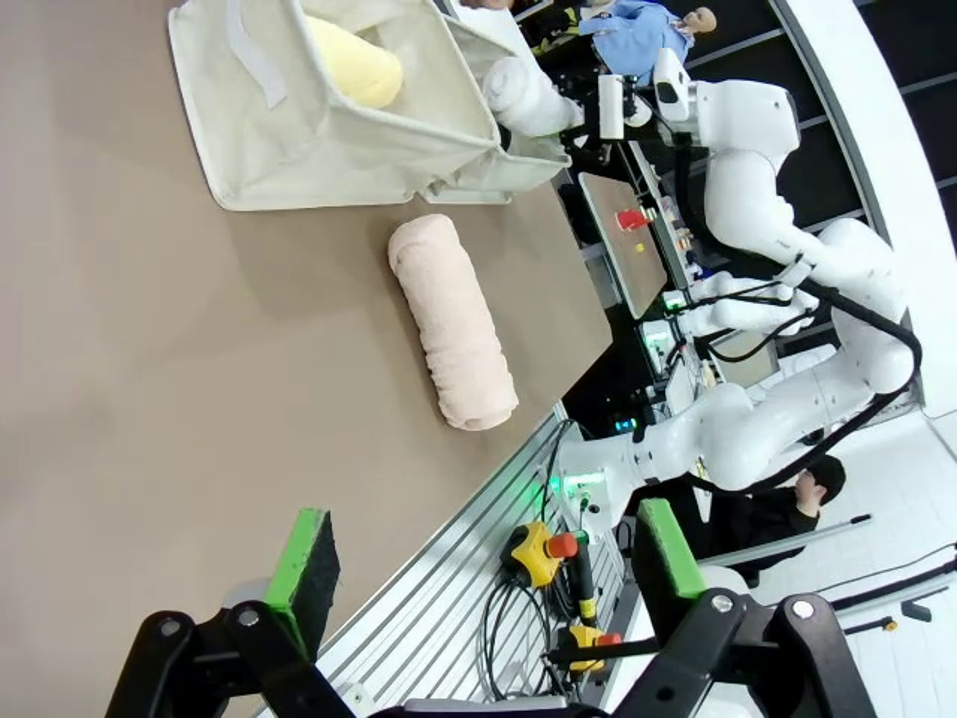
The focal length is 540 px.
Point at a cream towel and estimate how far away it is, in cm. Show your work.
Location: (429, 262)
Edge pixels: (415, 219), (488, 426)
Size in pixels = √((488 − 415)² + (426 − 219)²) = 219 px
Real size ≈ 21.3 cm
Distance = focal length × real size / size in pixels = 540 × 21.3 / 219 = 52.5 cm
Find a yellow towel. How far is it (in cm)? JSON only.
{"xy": [367, 71], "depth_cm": 47.8}
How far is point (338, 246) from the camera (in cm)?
48.0
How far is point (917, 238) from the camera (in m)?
3.023
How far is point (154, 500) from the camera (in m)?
0.270
